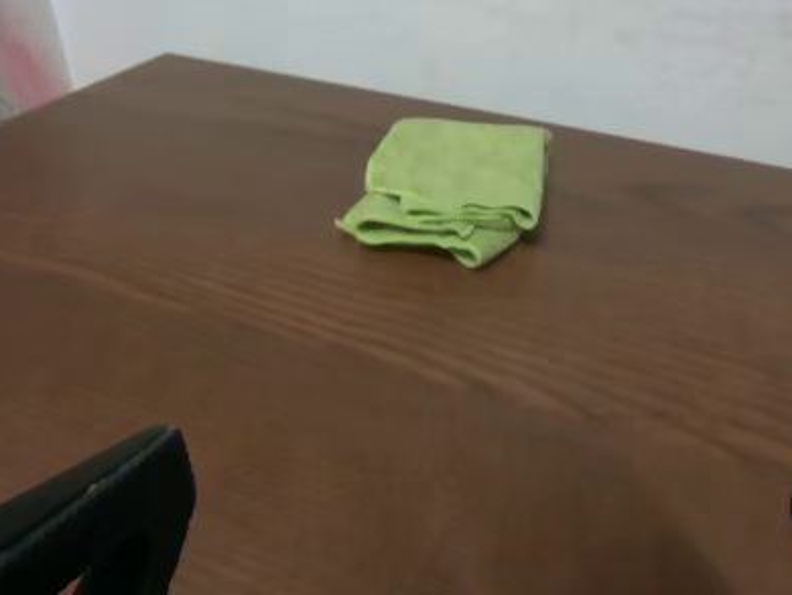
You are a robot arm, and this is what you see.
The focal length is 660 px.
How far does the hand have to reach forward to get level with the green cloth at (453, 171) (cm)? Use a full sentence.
The gripper's remaining advance to be level with the green cloth at (453, 171) is 35.1 cm.

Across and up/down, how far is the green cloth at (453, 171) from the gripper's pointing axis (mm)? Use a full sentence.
The alignment correction needed for the green cloth at (453, 171) in the end effector's frame is 24 mm left and 90 mm down.

